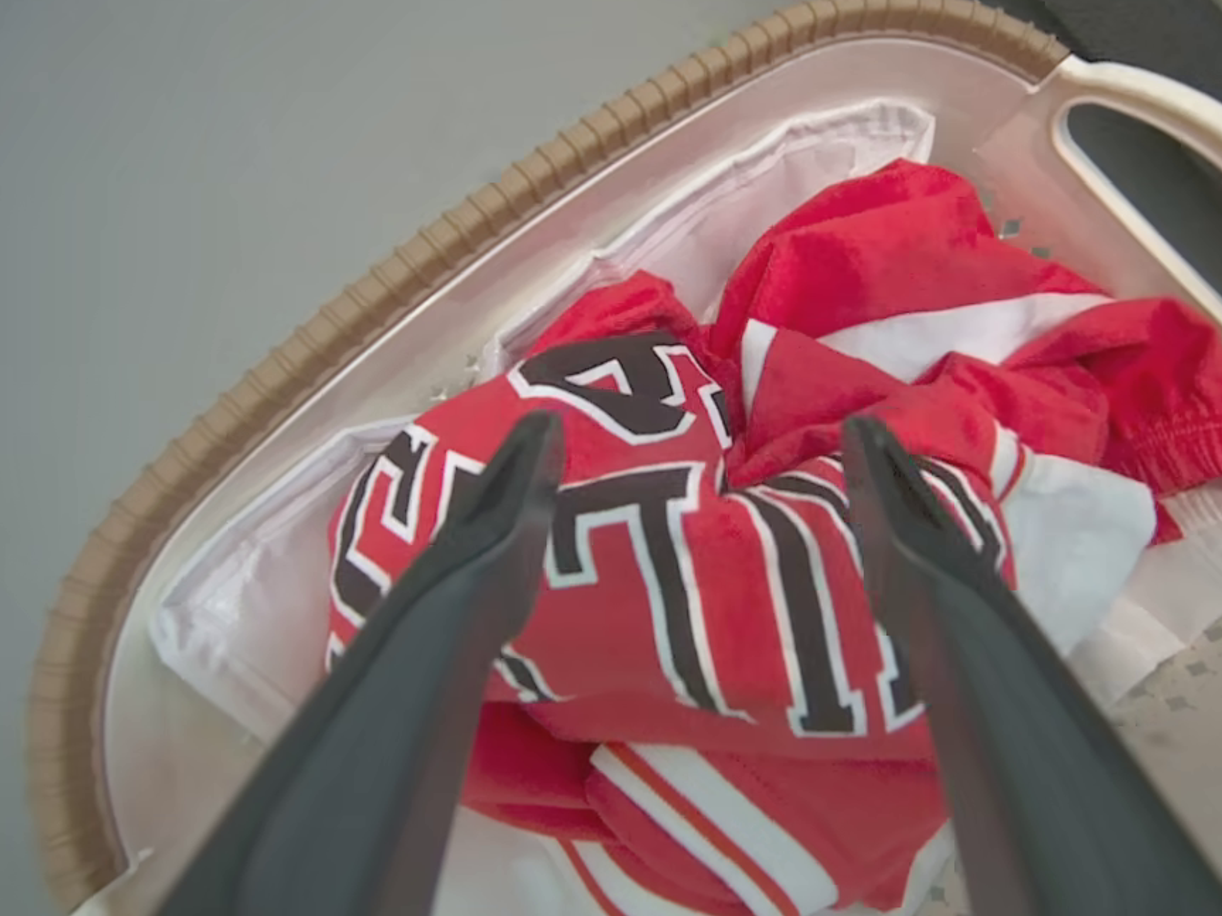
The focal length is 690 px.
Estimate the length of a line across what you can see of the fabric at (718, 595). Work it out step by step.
Physical size: about 19.7 cm
Edges: (515, 825), (1022, 253)
Size in pixels = sqrt((1022 - 515)^2 + (825 - 253)^2) = 764 px
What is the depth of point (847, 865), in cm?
14.7
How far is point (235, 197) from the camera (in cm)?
29.6
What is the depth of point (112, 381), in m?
0.274
